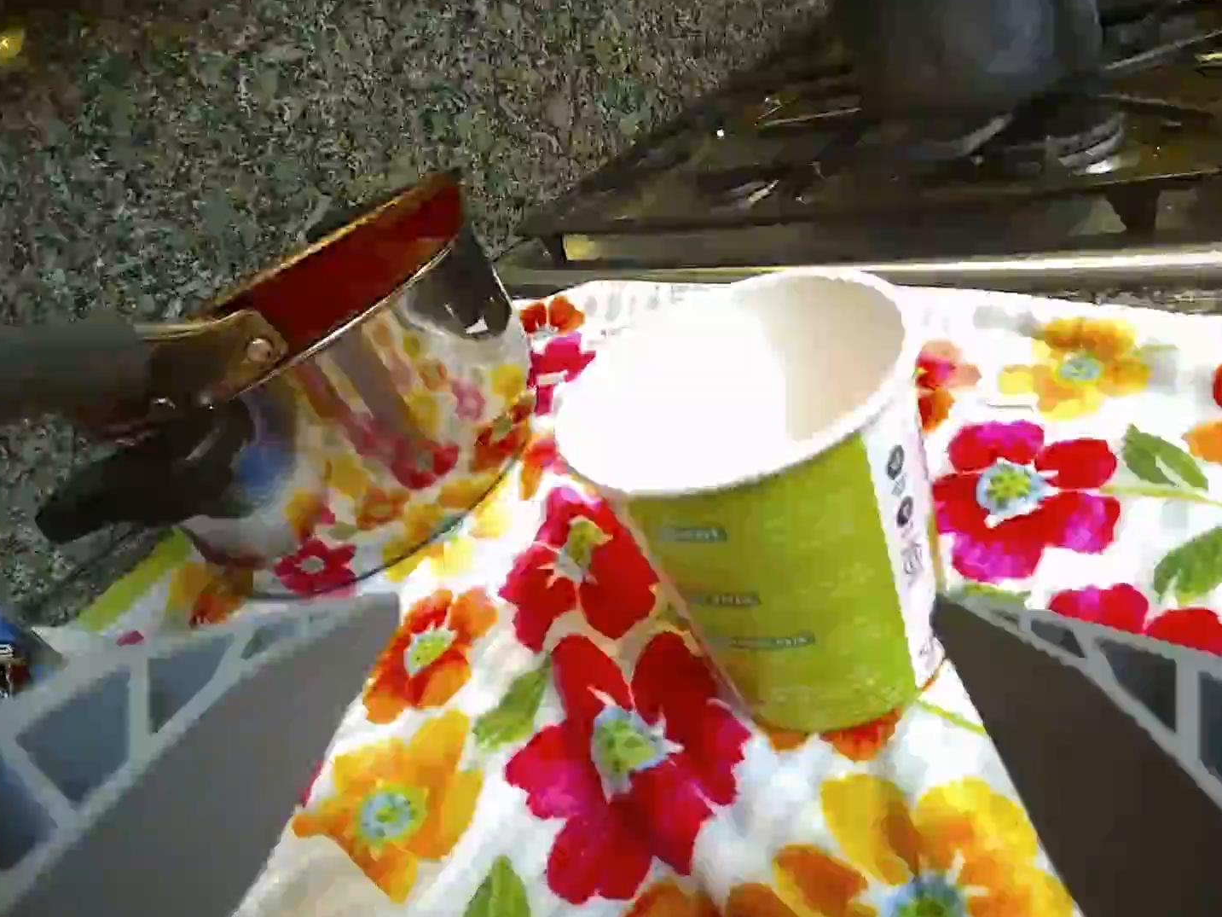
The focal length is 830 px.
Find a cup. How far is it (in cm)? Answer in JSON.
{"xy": [749, 421], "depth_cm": 22.7}
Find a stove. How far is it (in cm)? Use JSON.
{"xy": [1166, 169], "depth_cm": 33.3}
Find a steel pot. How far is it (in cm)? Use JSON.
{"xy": [970, 10], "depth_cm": 40.1}
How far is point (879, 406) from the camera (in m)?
0.157
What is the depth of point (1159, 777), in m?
0.066
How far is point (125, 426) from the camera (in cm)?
26.1
